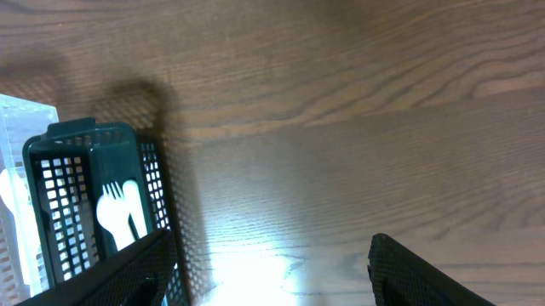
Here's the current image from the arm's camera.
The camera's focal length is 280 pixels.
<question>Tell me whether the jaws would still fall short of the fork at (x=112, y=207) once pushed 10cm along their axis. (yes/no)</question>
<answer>Yes.</answer>
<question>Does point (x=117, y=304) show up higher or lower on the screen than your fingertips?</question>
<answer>Lower.</answer>
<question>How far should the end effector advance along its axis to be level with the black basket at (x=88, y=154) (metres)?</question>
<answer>0.267m.</answer>
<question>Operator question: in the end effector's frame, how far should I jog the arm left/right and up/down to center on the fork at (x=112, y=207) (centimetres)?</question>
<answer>Left 21.5cm; down 15.3cm.</answer>
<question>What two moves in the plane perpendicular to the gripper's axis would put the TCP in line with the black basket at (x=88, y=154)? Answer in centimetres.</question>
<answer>Left 25.1cm; down 8.8cm.</answer>
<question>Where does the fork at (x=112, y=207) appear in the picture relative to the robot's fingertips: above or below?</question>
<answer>Above.</answer>
